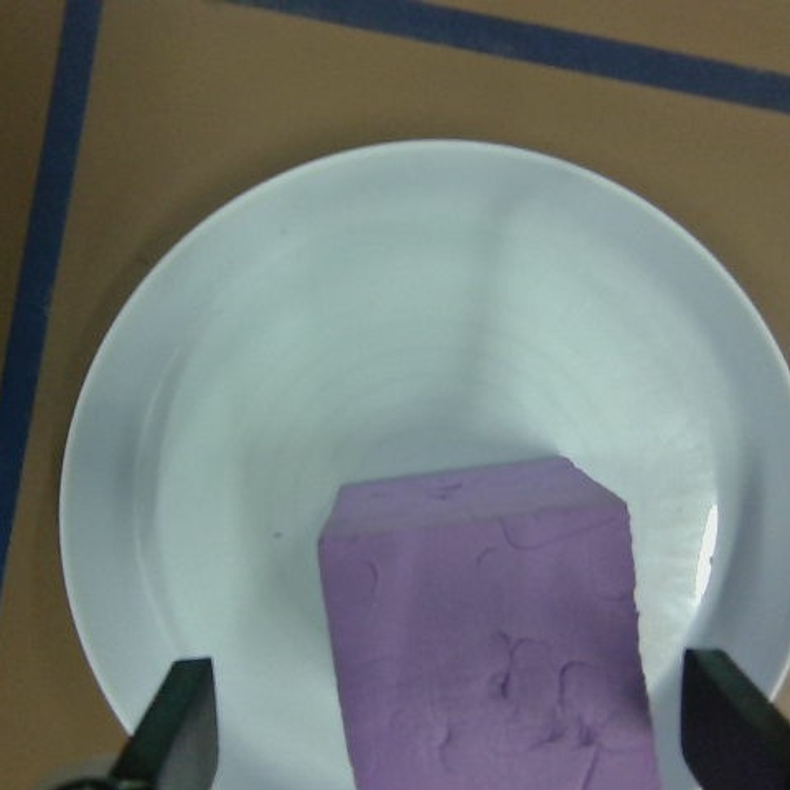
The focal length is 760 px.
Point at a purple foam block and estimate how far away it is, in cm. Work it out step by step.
Position in the image: (479, 584)
Edge pixels: (334, 656), (636, 620)
Span in the image = √((636 − 334)² + (656 − 620)²) = 304 px
True span ≈ 5.8 cm
Depth = focal length × true span ÷ span in the image = 760 × 5.8 ÷ 304 = 14.5 cm
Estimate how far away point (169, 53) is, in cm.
20.4
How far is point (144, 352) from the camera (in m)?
0.196
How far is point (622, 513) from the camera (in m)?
0.146
